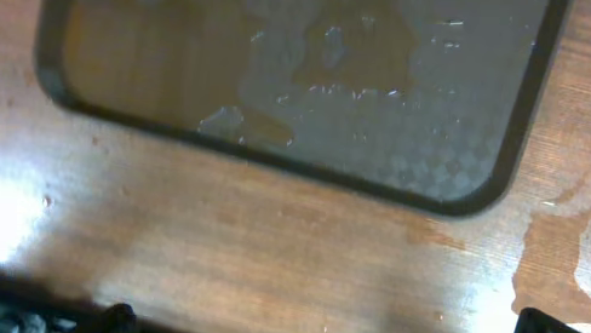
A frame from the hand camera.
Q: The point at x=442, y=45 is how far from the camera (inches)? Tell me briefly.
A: Measured from the camera, the point at x=442, y=45 is 12 inches away.
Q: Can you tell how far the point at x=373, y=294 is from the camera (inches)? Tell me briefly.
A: The distance from the camera to the point at x=373, y=294 is 13 inches.
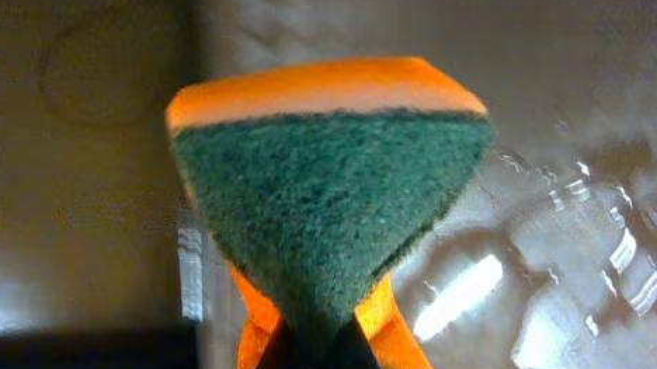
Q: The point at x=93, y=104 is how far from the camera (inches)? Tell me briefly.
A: Measured from the camera, the point at x=93, y=104 is 7 inches away.
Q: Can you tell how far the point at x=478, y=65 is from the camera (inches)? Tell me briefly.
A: The distance from the camera to the point at x=478, y=65 is 8 inches.
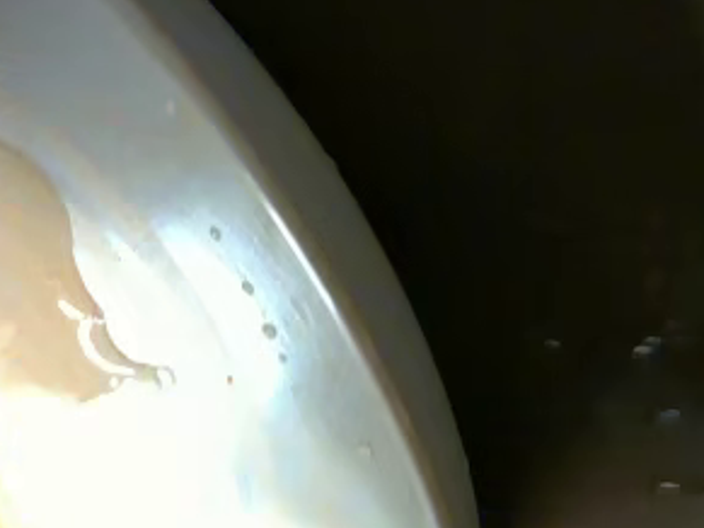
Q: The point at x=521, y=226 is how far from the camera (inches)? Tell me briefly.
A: Measured from the camera, the point at x=521, y=226 is 3 inches away.
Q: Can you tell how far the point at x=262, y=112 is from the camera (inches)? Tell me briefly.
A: The distance from the camera to the point at x=262, y=112 is 3 inches.
